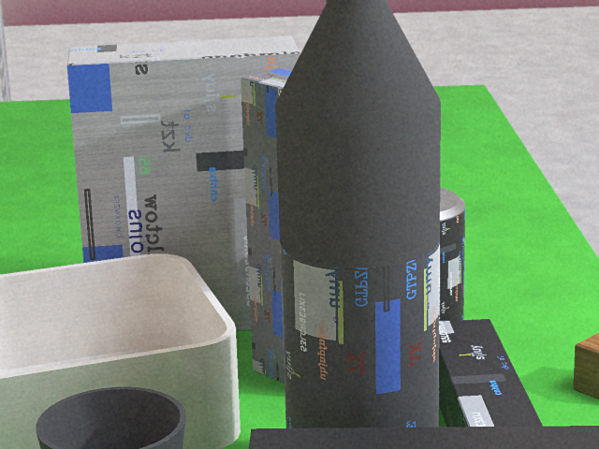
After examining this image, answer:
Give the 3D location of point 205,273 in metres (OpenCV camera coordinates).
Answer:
(-0.068, 0.036, 1.022)

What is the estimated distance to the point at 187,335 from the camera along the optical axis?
3.261 ft

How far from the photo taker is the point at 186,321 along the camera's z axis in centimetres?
99.1

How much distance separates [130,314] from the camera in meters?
0.999

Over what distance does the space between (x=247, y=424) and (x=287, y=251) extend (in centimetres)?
18.7

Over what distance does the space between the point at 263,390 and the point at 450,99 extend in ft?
2.533

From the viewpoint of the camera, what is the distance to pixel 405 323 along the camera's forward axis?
0.752 meters

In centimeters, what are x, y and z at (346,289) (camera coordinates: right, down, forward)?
(2.5, 3.4, 74.0)

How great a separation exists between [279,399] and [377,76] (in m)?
0.298

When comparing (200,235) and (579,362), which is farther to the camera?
(200,235)

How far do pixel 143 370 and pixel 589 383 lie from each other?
0.296m

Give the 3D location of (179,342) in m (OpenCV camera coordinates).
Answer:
(-0.086, 0.085, 1.008)

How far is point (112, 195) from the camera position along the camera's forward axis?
39.14 inches

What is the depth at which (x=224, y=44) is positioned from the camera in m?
1.005

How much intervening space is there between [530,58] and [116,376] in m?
3.792

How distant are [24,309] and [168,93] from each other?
0.589ft

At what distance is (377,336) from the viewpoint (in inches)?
29.46

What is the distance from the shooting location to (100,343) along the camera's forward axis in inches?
39.34

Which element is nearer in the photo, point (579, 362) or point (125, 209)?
point (579, 362)

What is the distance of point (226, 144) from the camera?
99.1cm
